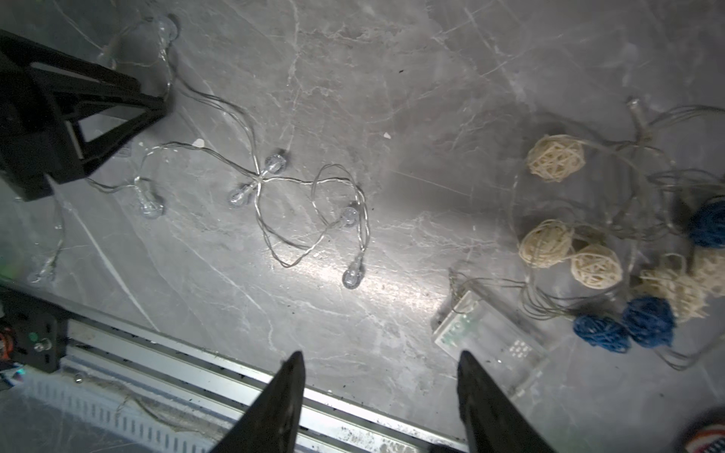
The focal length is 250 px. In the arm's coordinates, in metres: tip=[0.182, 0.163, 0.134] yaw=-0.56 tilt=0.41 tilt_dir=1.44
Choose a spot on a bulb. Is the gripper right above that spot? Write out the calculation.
Bulb: pixel (353, 276)
Spot straight below the gripper: (401, 269)
Error right in the picture ≈ -0.042 m
Error up in the picture ≈ -0.008 m
Picture right, in the arm's axes = (cos(yaw), sin(yaw)) = (cos(-0.56), sin(-0.56)) = (0.847, -0.531)
Picture up, in the arm's axes = (-sin(yaw), cos(yaw)) = (0.531, 0.847)
Move = error right · picture right + error up · picture up = -0.042 · (0.847, -0.531) + (-0.008) · (0.531, 0.847) = (-0.040, 0.016) m
Target = tip + move = (0.182, 0.163) + (-0.040, 0.016) = (0.142, 0.179) m
Distance to move = √((-0.040)² + 0.016²) = 0.043 m
Lined up (within 0.02 m)? 0.043 ≥ 0.02, so no
